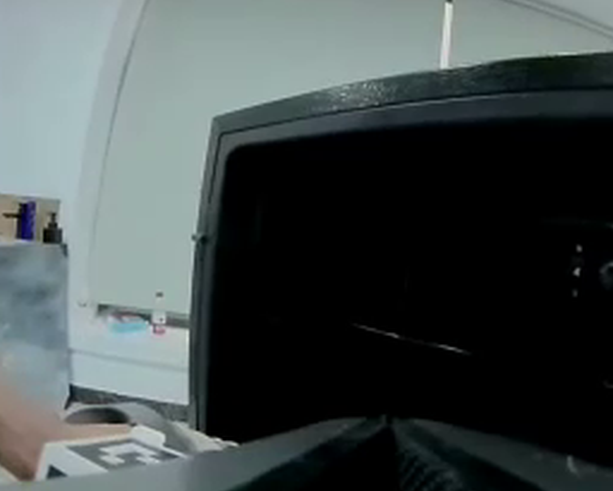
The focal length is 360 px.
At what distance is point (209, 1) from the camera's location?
181.8 cm

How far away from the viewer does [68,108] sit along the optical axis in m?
1.681

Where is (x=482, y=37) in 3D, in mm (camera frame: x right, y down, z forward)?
(959, -1216, 1730)

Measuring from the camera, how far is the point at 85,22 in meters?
1.668

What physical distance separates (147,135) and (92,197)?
0.420 metres

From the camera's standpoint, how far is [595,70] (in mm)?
118

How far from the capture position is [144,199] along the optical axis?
6.051 feet

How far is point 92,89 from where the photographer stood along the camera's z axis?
1.669 m

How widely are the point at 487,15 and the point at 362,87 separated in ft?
7.206

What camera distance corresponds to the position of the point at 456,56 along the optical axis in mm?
1751

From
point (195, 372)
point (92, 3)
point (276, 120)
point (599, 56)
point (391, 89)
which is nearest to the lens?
point (599, 56)

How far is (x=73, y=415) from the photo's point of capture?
22.0 cm

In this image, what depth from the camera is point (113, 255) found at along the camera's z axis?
1.848 meters

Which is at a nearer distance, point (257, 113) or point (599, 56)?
point (599, 56)

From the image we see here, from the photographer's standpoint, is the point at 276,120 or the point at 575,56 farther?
the point at 276,120

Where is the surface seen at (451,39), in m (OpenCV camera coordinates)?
(0.766, -1.171, 1.745)

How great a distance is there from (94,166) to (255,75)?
36.98 inches

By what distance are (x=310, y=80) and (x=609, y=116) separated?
1.875 m

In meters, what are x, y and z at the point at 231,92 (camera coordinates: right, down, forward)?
(-0.411, -0.784, 1.823)

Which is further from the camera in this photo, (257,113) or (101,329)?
(101,329)

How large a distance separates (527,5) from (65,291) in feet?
9.940

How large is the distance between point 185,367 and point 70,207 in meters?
0.951

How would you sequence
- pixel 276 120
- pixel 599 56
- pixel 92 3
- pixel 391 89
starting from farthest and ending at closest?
1. pixel 92 3
2. pixel 276 120
3. pixel 391 89
4. pixel 599 56
